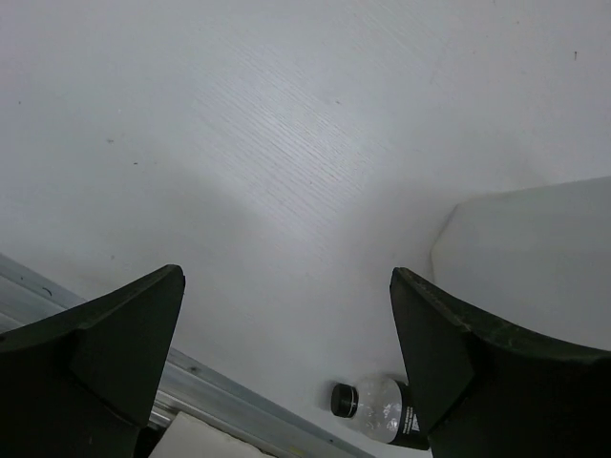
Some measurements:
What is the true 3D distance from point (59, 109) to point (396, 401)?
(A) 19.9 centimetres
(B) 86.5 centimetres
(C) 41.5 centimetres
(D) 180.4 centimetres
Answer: C
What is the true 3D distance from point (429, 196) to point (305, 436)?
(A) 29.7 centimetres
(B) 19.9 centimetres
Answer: A
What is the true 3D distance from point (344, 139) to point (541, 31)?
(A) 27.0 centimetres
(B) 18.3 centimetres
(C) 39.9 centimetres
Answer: A
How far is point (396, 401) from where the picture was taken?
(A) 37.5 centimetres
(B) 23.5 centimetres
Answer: A
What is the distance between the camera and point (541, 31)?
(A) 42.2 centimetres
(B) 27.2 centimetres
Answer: A
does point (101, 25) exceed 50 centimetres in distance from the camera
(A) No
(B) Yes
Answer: A
